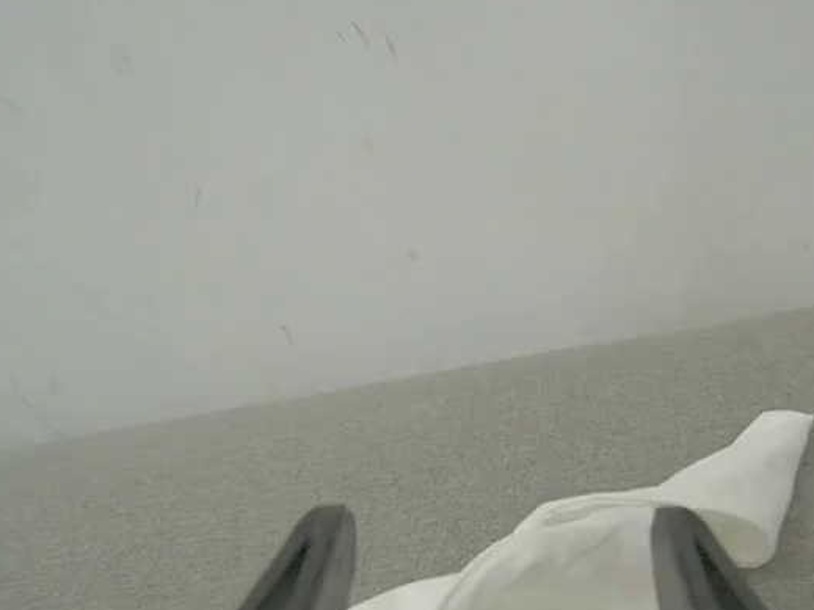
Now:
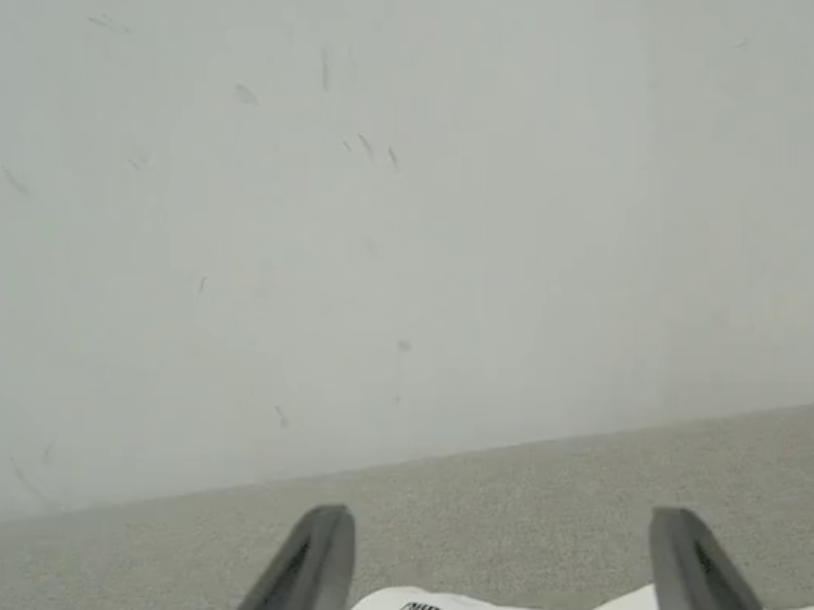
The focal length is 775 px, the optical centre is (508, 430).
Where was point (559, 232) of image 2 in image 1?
[571, 126]
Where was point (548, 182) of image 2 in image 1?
[558, 70]
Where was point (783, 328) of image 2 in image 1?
[811, 224]
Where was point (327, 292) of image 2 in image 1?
[328, 200]
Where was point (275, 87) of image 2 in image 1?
out of view
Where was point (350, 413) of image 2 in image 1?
[359, 329]
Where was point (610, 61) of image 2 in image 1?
out of view
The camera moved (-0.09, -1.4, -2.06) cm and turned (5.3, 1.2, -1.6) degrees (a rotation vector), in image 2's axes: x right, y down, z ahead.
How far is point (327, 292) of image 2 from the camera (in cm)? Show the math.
Same point in image 1: (328, 200)
Lens distortion: small
With the camera's turn undone = (328, 200) rotated by (-5.3, -1.2, 1.6) degrees = (321, 270)
Disparity in y = 270 − 292 = -22 px
Pixels from centre = 270 − 430 = -160 px
Depth = (focal length × move down − pixels from centre × move ahead) ÷ disparity = (775 × (-1.4) − (-160) × (-2.06)) ÷ (-22) = (-1085 − 329.6) ÷ (-22) = -1414.6 ÷ (-22) = 64.3 cm
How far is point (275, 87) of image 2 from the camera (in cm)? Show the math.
Same point in image 1: out of view, so can't triangulate
Estimated depth ≈ 56.1 cm
